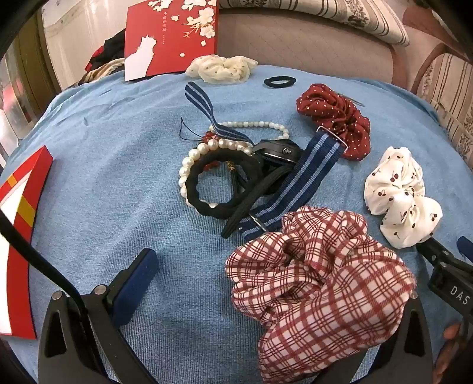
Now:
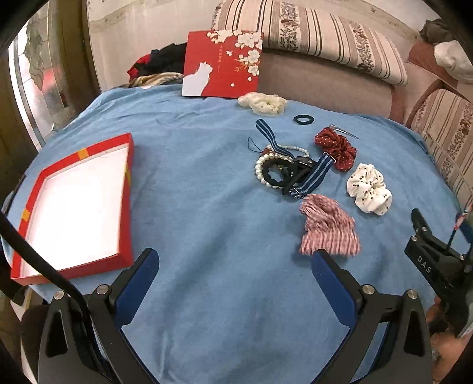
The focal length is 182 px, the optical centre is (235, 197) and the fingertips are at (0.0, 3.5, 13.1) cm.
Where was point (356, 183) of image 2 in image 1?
[384, 191]
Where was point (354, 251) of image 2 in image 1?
out of view
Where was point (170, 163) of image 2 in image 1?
[73, 181]
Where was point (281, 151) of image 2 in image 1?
[228, 134]
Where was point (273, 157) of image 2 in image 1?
[217, 147]
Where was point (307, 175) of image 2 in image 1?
[284, 181]
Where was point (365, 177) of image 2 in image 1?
[401, 176]
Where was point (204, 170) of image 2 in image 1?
[107, 187]
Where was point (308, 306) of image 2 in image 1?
out of view
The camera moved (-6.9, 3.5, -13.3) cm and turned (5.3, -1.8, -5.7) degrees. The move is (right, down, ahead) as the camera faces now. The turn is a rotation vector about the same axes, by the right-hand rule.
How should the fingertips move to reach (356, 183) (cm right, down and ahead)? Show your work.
Same point in image 1: (384, 191)
Lens distortion: large, but it has little effect on this depth
Corrected for the turn = (384, 191) rotated by (-5.3, 1.8, 5.7) degrees = (394, 224)
Shift in y = 224 − 183 = 41 px
Pixels from centre = 224 − 197 = 27 px
Depth = (focal length × move down − pixels from centre × move ahead) ÷ shift = (182 × 3.5 − 27 × (-13.3)) ÷ 41 = (637 − (-359.1)) ÷ 41 = 996.1 ÷ 41 = 24.3 cm
Right of the camera ≈ 19.3 cm
Down from the camera ≈ -2.2 cm
Offset = (right, down, depth) − fingertips = (19.3, -2.2, 24.3) − (0.0, 3.5, 13.1) = (19.3, -5.7, 11.2) cm
Is that point where the fingertips would close? no
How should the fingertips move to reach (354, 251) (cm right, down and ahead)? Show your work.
Same point in image 1: out of view, so can't triangulate
Depth by eye ≈ 15.1 cm
Right of the camera ≈ 12.1 cm
Down from the camera ≈ 5.5 cm
Offset = (right, down, depth) − fingertips = (12.1, 5.5, 15.1) − (0.0, 3.5, 13.1) = (12.1, 2.0, 2.0) cm
Is that point where the fingertips would close? no
